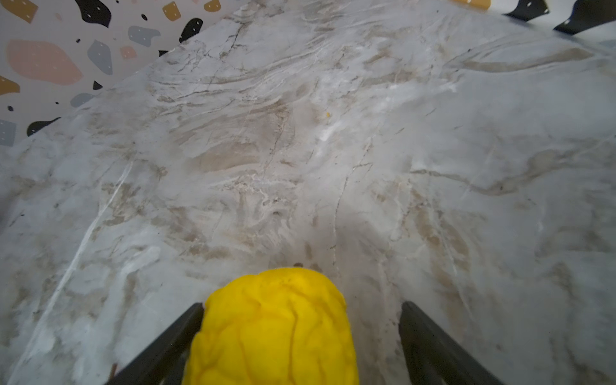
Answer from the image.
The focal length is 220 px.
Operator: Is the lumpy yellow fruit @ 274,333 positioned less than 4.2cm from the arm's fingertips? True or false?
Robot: True.
